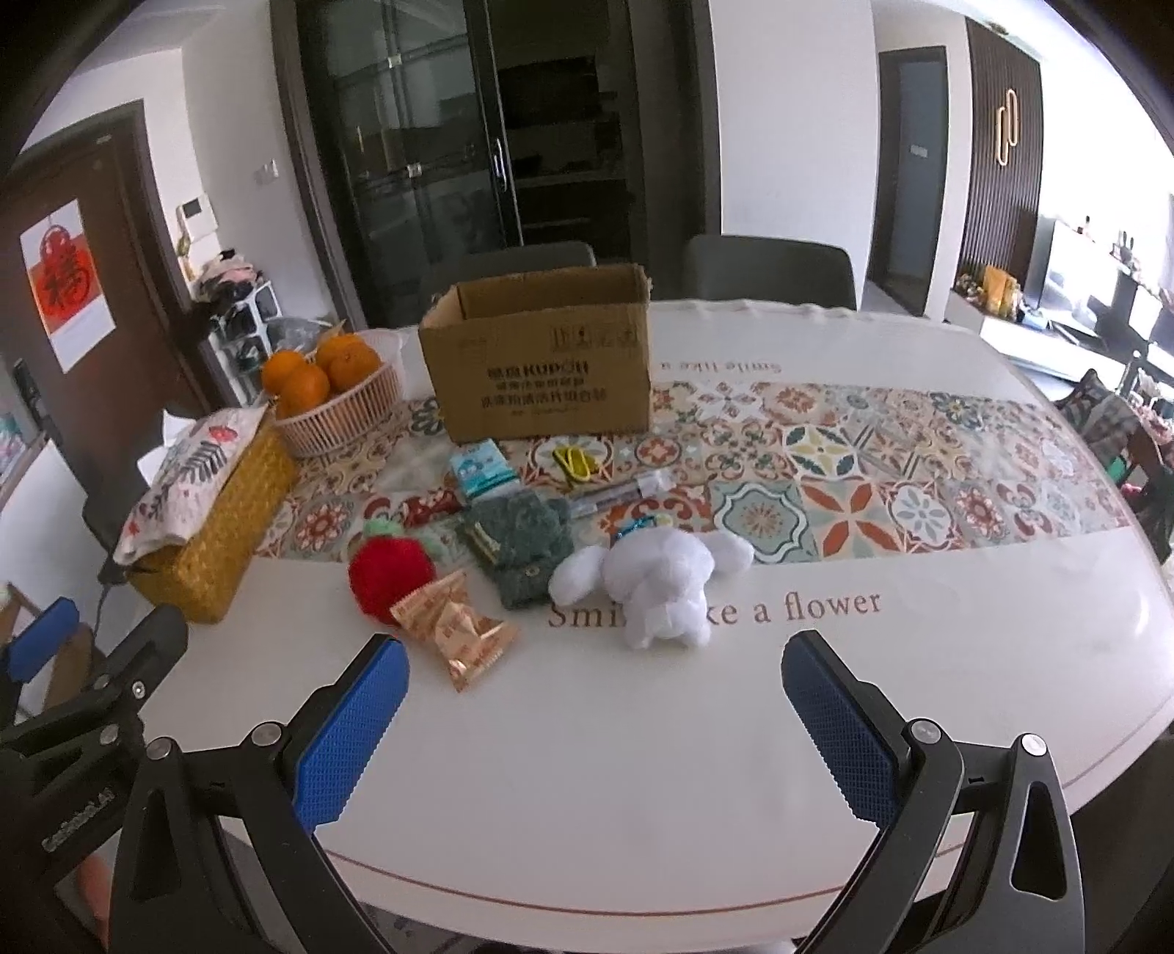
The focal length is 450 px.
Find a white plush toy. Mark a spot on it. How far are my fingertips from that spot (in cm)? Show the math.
Where the fingertips would meet: pixel (597, 629), depth ~ 12.9 cm
White plush toy: pixel (654, 571), depth ~ 30.5 cm
Forward = object depth - fingertip depth = 30.5 - 12.9 = 17.6 cm
Right of the fingertips ~ 4.0 cm
Down from the fingertips ~ 0.8 cm
Total distance = sqrt(forward**2 + right**2 + down**2) = sqrt(17.6**2 + 4.0**2 + 0.8**2) = 18.1 cm
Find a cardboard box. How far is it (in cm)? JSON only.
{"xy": [536, 352], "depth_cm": 42.4}
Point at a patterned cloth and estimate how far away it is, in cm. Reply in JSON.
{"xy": [817, 472], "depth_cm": 43.0}
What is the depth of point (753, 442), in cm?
47.1
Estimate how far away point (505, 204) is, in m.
1.39
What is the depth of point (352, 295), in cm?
160.5
